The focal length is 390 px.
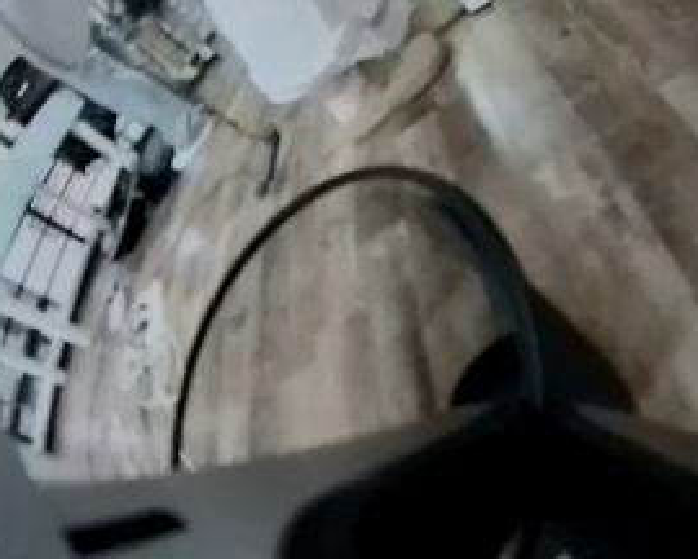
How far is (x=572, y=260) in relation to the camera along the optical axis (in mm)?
357

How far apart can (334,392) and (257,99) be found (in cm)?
134.3

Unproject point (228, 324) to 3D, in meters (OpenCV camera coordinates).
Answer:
(-0.253, 0.095, 0.887)

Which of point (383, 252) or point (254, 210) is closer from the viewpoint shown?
point (383, 252)

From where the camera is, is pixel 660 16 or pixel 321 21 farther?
pixel 321 21

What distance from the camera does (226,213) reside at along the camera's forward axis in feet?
3.854

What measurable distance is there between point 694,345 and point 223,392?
786 millimetres

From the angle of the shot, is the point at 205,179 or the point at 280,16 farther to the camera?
the point at 205,179

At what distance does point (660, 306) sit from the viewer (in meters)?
0.273

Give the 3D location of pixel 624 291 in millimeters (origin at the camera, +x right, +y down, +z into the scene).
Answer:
(253, 19, 305)

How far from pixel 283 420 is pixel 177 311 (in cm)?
66.0

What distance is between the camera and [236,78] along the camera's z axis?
2.117m

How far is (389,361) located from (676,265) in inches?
14.14

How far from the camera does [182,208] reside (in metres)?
1.596

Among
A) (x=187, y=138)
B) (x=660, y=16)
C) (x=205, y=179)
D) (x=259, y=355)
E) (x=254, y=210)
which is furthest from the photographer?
(x=187, y=138)

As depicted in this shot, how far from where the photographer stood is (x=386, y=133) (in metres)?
0.724

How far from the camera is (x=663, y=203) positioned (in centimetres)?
29.3

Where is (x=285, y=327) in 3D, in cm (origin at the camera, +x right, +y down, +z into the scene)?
(-10.9, 8.1, 71.7)

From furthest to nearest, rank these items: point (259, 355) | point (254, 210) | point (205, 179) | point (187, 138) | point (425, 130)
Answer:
point (187, 138) > point (205, 179) > point (254, 210) > point (259, 355) > point (425, 130)

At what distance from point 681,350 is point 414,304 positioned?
1.062 ft

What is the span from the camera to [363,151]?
75.8cm

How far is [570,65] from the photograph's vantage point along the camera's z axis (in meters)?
0.447

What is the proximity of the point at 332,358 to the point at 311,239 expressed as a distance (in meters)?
0.253
